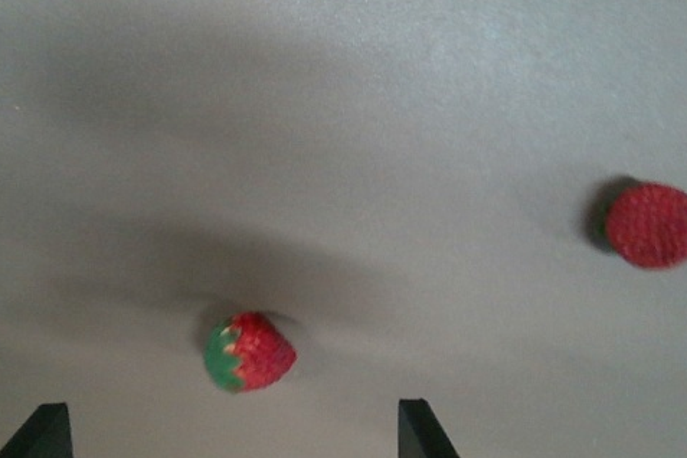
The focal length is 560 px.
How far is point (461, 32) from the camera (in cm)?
19.6
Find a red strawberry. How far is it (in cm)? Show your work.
Position in the image: (654, 223)
Opposite edges: (656, 183), (656, 268)
Size in pixels = 268 - 183 = 85 px
True size ≈ 3.0 cm
Distance from the camera = focal length × true size / size in pixels = 560 × 3.0 / 85 = 19.8 cm
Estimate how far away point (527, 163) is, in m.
0.208
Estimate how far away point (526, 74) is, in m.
0.199
